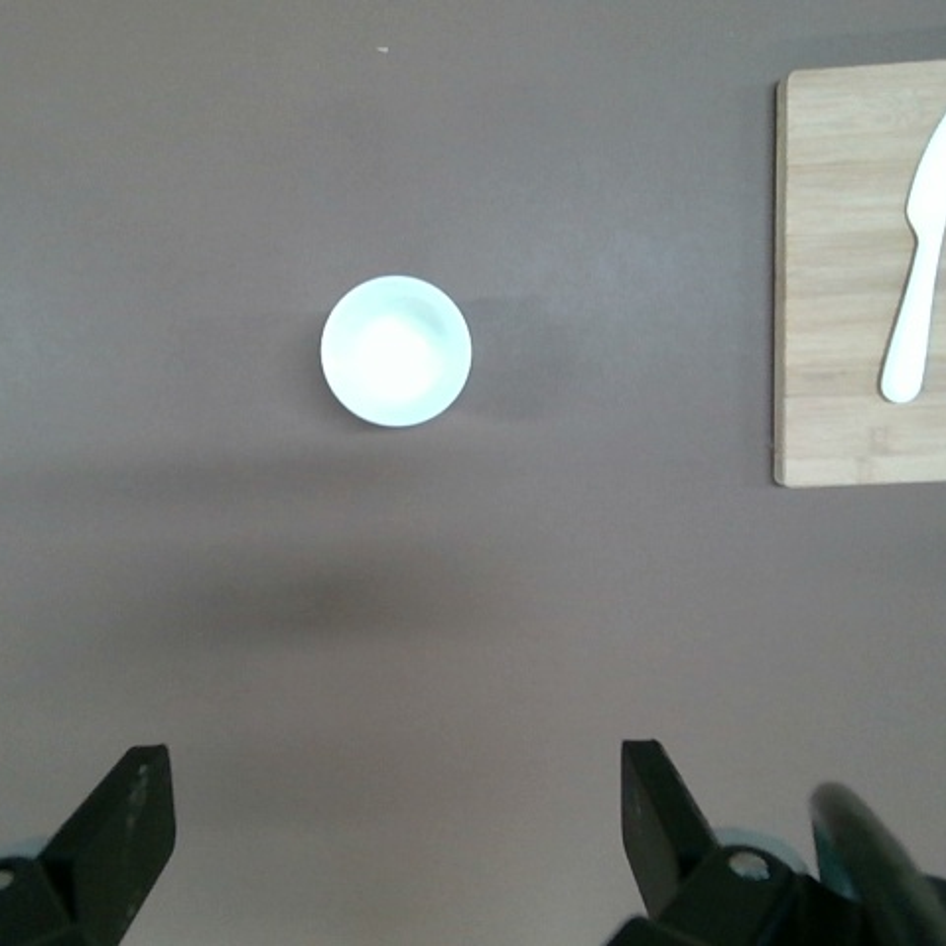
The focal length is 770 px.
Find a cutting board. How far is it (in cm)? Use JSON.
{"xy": [856, 127], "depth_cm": 42.9}
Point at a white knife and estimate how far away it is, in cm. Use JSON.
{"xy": [929, 198], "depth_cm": 43.3}
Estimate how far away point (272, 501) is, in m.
0.485
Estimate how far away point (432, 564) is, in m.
0.488
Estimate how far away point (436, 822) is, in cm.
51.5
